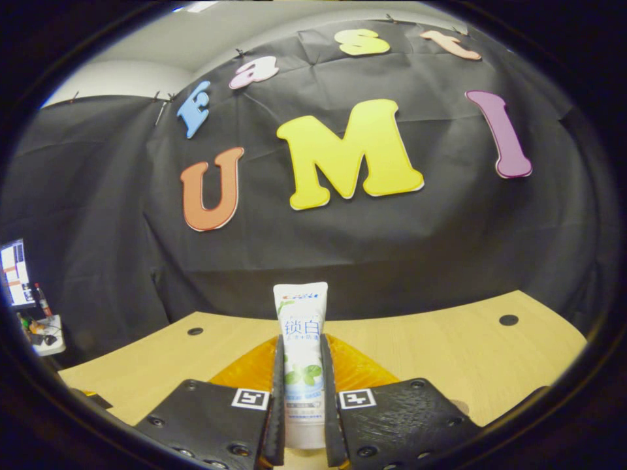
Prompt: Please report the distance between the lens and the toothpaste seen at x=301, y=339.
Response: about 110 mm

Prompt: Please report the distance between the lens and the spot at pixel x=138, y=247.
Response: about 792 mm

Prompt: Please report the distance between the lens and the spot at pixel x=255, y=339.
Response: about 488 mm

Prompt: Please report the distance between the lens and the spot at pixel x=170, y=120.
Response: about 810 mm

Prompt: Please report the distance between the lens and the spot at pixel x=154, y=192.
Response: about 807 mm

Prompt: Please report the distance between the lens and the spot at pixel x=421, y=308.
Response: about 494 mm

